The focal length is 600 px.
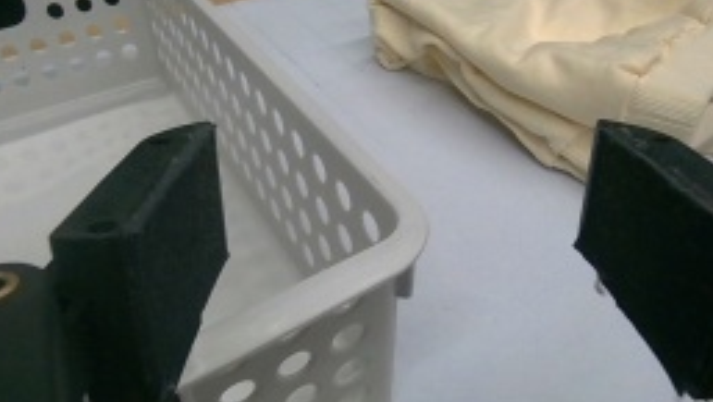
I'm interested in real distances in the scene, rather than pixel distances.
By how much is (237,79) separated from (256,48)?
0.78 inches

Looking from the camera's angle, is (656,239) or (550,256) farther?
(550,256)

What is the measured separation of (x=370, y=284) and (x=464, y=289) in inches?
4.26

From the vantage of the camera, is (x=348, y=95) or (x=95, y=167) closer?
(x=95, y=167)

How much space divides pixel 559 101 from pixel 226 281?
16.3cm

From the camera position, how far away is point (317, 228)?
0.20 m

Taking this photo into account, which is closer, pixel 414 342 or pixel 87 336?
pixel 87 336

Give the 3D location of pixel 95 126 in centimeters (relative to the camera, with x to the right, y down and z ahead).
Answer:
(-14.0, -4.0, 32.8)

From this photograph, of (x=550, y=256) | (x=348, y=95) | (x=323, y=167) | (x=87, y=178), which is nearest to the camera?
(x=323, y=167)

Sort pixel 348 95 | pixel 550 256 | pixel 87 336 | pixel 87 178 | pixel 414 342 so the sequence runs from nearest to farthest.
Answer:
1. pixel 87 336
2. pixel 414 342
3. pixel 550 256
4. pixel 87 178
5. pixel 348 95

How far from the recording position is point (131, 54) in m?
0.35

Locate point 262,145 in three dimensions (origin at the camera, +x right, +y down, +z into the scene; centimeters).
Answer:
(-3.5, -2.0, 22.4)

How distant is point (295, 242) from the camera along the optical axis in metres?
0.23

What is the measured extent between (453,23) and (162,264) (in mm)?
260

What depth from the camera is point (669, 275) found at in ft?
0.28

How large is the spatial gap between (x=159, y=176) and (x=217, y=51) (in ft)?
0.53

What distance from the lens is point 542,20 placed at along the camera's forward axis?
0.35 m

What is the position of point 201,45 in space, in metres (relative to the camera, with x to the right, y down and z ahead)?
(-0.065, -0.065, 0.256)

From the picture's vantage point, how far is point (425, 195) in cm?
26.9

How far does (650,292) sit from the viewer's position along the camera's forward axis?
0.298 feet

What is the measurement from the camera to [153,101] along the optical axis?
0.34m

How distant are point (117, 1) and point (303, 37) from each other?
11.8cm

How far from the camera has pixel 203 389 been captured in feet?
0.44
